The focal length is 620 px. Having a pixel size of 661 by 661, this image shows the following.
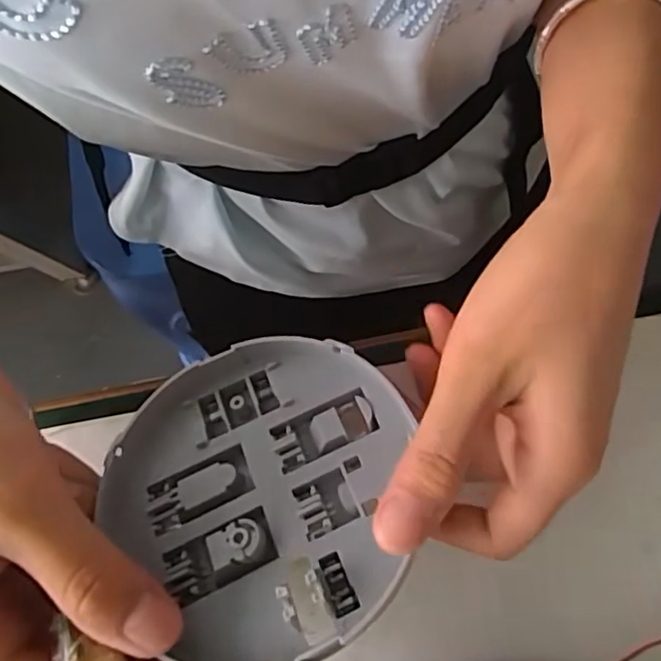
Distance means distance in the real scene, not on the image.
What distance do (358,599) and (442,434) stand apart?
0.200 feet

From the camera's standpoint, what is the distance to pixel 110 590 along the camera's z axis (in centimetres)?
18.3

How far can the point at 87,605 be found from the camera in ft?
0.589

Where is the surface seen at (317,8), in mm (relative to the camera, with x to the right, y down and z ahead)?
(-3, -99, 186)

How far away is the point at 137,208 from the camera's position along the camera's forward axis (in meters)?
0.421

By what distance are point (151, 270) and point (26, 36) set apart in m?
0.446

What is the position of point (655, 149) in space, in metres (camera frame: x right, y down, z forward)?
(0.104, -0.058, 0.183)

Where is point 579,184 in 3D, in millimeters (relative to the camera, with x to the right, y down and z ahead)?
(75, -44, 176)

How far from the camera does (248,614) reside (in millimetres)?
197

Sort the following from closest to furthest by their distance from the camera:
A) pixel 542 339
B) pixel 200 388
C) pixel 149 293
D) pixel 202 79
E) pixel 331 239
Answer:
pixel 542 339
pixel 202 79
pixel 200 388
pixel 331 239
pixel 149 293

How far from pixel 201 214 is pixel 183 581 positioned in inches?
9.51

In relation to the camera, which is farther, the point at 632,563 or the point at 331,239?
the point at 331,239

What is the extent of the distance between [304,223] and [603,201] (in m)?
0.214

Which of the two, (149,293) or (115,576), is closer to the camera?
(115,576)

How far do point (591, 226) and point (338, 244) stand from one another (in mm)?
219

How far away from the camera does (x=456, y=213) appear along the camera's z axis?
0.380m

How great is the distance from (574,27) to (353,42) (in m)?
0.092

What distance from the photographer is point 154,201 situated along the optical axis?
1.382 feet

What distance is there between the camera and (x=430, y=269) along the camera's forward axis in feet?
1.424

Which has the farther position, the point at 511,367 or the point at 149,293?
the point at 149,293

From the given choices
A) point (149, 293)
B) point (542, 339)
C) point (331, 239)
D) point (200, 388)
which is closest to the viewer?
point (542, 339)

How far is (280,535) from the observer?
0.206m

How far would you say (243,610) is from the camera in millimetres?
198
